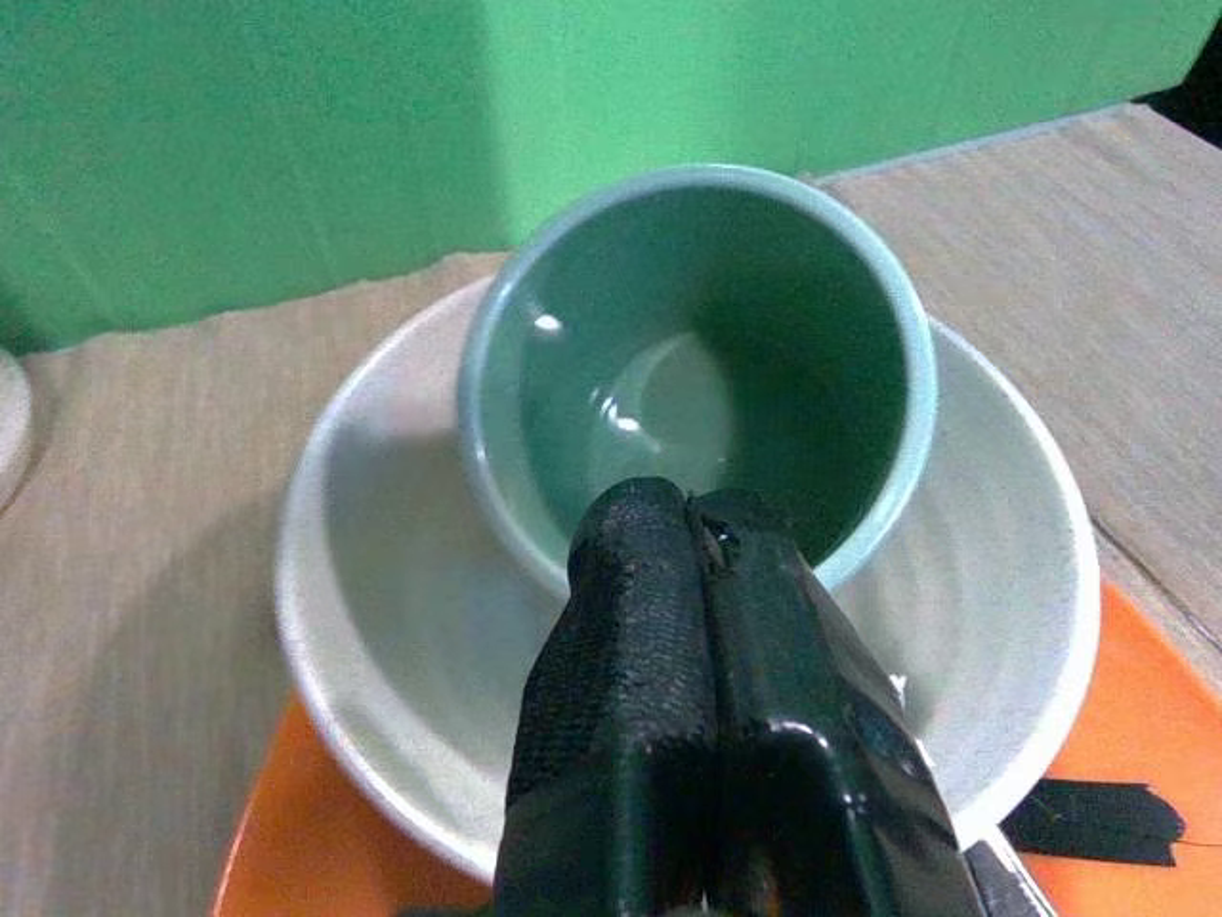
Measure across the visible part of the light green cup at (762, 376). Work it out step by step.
Real size: about 8.7 cm
Edge pixels: (460, 385), (933, 372)
Size in pixels = sqrt((933 - 460)^2 + (385 - 372)^2) = 473 px
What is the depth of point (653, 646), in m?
0.062
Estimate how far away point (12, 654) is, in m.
0.223
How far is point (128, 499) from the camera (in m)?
0.254
